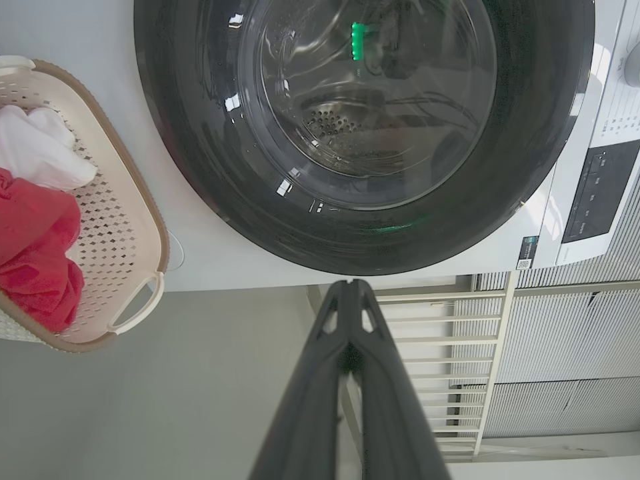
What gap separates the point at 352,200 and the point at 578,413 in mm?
3054

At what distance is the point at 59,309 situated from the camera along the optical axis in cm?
41.8

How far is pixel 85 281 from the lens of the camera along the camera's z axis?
20.73 inches

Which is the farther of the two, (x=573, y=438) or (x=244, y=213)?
(x=573, y=438)

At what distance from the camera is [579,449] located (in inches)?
92.17

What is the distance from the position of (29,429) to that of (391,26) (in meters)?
0.690

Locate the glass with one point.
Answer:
[373,101]

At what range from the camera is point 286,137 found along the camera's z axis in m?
0.459

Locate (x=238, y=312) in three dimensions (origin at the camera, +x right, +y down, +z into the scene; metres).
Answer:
(-0.261, 0.236, 1.081)

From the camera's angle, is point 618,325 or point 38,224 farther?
point 618,325

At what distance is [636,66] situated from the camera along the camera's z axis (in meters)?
0.315

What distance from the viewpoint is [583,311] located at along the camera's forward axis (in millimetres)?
1759

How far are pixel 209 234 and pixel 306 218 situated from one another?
148 millimetres

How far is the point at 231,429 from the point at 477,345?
1572mm

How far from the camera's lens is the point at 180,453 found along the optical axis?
0.775m

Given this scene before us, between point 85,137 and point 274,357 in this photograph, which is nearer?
point 85,137

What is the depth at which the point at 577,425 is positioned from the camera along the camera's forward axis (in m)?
2.338

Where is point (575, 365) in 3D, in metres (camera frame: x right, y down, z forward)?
(1.776, 0.879, 2.000)
